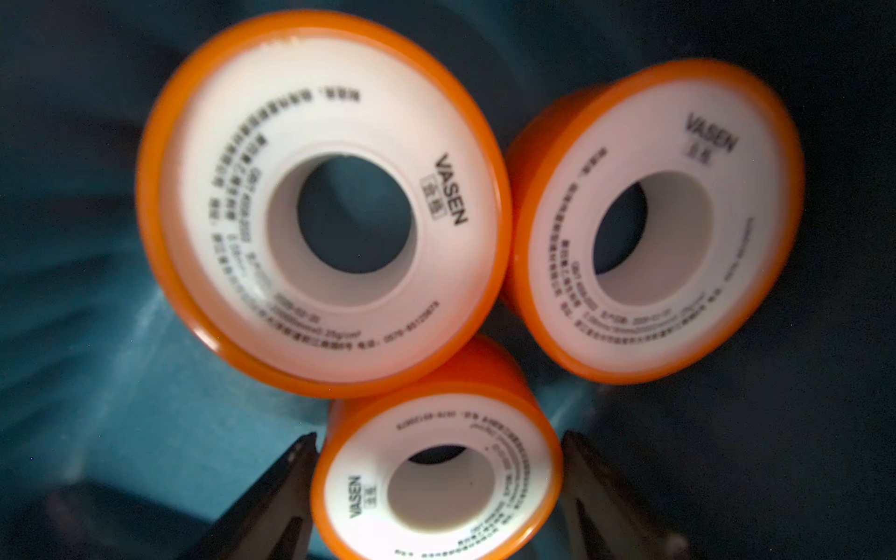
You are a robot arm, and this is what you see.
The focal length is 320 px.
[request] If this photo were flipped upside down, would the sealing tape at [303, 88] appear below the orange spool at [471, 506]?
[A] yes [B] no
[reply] A
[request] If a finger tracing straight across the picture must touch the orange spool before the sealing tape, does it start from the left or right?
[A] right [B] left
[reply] A
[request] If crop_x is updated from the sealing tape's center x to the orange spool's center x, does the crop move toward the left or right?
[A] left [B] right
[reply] B
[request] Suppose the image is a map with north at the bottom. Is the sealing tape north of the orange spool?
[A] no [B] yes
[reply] A
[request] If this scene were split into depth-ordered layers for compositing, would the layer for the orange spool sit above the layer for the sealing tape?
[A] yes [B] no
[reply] B
